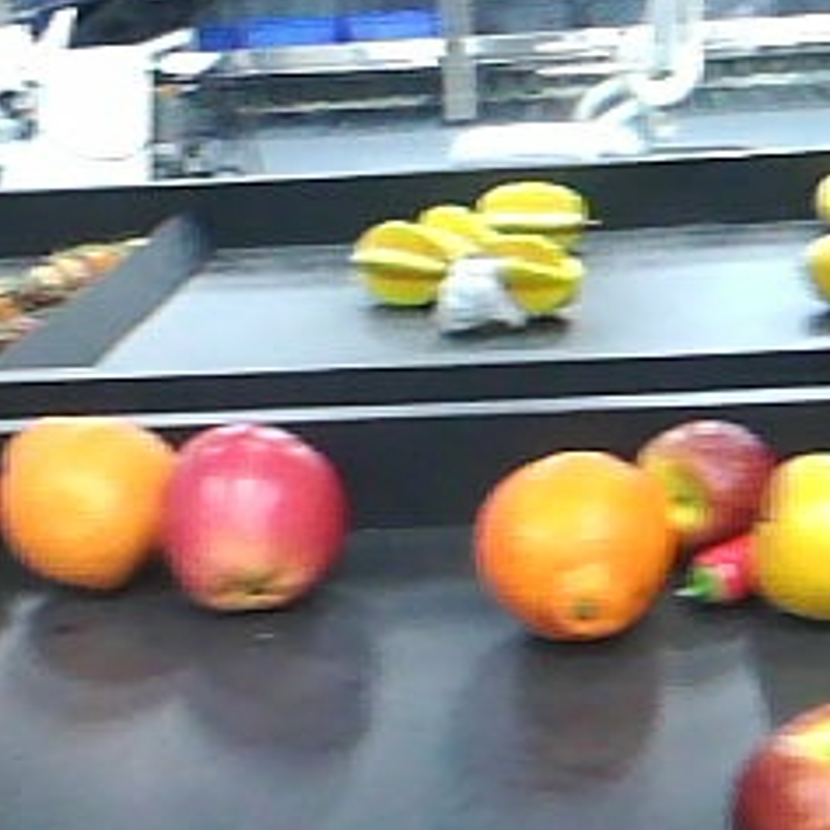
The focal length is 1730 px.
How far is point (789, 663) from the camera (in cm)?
81.5
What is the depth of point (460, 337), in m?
1.401
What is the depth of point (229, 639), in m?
0.881
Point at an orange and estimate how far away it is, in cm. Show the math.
Position in the image: (572, 534)
Endpoints: (478, 544), (674, 544)
Apparent span = 674 - 478 = 196 px
Actual span ≈ 9.6 cm
Distance from the camera = focal length · actual span / apparent span = 1730 · 9.6 / 196 = 84.7 cm
